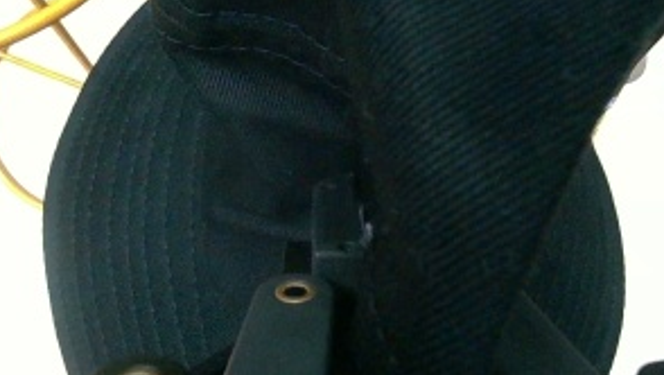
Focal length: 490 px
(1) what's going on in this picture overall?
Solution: a dark blue-green cap fills most of the view, with rows of stitching on its curved brim. there's a dark strap-like piece with a brass-coloured eyelet near the bottom, and some yellow cords on a white background at the upper left.
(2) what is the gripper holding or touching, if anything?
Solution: looks like the dark cap's fabric, though it's hard to be sure
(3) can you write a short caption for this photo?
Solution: a close-up of a dark cap with a stitched brim on a bright white surface.
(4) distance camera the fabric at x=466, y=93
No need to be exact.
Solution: approx. 6 centimetres
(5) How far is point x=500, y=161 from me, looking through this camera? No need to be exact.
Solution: approx. 6 centimetres
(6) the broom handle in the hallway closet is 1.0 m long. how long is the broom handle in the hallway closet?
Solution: 1.0 m
